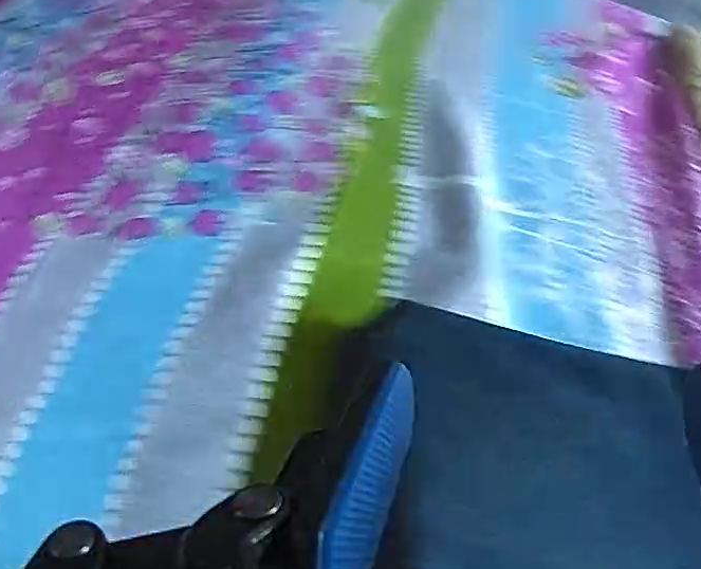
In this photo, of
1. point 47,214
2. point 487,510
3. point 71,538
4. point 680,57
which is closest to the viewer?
point 71,538

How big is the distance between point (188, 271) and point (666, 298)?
0.247 meters

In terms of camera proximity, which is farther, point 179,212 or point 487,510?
point 179,212

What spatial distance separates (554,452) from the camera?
23.5cm

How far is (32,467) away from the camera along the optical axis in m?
0.216

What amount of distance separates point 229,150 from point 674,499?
0.280m

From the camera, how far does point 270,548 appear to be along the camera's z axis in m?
0.081

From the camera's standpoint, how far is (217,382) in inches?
10.14

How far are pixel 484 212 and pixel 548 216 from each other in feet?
0.129

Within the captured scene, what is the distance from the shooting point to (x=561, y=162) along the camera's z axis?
401mm

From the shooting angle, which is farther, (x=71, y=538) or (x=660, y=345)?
(x=660, y=345)

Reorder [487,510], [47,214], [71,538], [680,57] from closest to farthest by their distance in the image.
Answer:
[71,538]
[487,510]
[47,214]
[680,57]

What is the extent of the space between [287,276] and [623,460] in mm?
167

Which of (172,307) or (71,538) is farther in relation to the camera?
(172,307)

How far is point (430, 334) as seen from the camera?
0.885 feet

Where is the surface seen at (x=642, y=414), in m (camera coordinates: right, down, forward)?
(0.119, 0.057, 0.249)

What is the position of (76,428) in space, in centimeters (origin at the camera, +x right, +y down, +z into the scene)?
(-10.8, 5.5, 23.1)

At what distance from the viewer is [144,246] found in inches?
11.67

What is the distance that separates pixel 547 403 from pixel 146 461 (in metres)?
0.158

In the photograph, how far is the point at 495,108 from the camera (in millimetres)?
434

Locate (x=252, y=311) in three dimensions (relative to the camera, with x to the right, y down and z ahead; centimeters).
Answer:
(-4.4, 1.2, 28.5)

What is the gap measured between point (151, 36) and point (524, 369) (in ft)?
1.110

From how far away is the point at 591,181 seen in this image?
0.389 m
